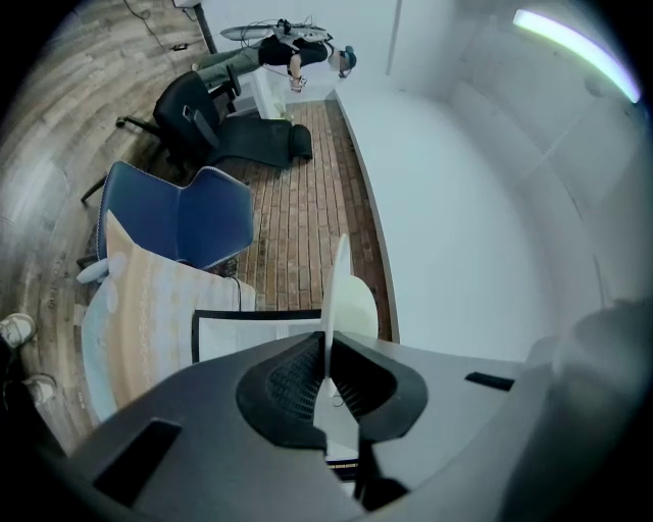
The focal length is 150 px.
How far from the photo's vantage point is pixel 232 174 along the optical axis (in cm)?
104.5

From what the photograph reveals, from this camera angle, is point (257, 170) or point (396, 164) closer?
point (396, 164)

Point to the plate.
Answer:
[334, 291]

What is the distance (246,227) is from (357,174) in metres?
0.805

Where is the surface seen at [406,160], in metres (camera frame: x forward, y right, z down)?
(0.844, 0.535, -0.642)

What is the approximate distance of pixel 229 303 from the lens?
0.520 meters

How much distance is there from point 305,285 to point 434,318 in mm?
616

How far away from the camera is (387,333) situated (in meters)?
0.666

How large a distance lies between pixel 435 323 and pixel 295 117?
211.5cm

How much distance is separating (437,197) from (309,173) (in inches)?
33.00

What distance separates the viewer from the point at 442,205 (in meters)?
0.730

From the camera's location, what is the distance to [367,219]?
86.6 cm

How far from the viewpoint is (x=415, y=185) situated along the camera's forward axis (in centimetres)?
77.7

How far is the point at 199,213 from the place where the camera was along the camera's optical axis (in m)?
0.564

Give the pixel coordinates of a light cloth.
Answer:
[152,307]

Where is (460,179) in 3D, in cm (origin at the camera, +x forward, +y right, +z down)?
(79.4, 94.0, -54.3)

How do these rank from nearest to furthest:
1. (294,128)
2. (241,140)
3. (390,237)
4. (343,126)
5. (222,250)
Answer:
(222,250), (390,237), (241,140), (294,128), (343,126)

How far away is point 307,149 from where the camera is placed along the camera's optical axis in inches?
36.83

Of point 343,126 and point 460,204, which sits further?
point 343,126
